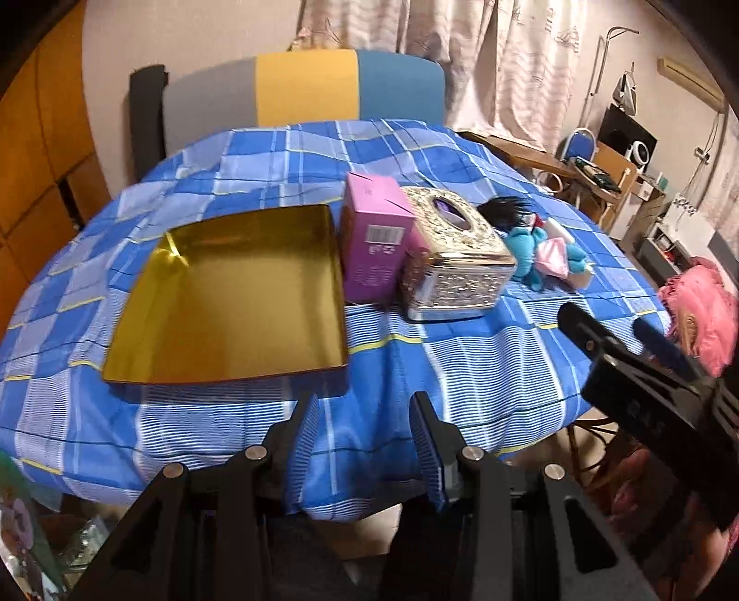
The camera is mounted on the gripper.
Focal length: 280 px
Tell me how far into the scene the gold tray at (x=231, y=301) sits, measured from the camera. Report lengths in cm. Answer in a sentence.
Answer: Relative to the camera, the gold tray at (x=231, y=301) sits at a depth of 34.1 cm.
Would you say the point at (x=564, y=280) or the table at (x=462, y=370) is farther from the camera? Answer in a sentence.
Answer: From the camera's viewpoint, the farther of the point at (x=564, y=280) and the table at (x=462, y=370) is the point at (x=564, y=280).
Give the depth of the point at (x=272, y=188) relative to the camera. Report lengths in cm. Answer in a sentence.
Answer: The photo places the point at (x=272, y=188) at a depth of 53.0 cm.
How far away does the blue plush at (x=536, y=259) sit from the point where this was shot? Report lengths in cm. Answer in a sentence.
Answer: The range from the camera to the blue plush at (x=536, y=259) is 37.7 cm.
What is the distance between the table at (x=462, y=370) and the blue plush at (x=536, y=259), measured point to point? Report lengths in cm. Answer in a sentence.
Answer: The segment joining the table at (x=462, y=370) and the blue plush at (x=536, y=259) has a length of 23.9 cm.
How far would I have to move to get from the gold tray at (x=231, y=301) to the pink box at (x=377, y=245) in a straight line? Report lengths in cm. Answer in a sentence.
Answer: The actual distance between the gold tray at (x=231, y=301) and the pink box at (x=377, y=245) is close to 20.2 cm.
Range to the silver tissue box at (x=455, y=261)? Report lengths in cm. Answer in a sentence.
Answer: From the lens, the silver tissue box at (x=455, y=261) is about 26.5 cm away.
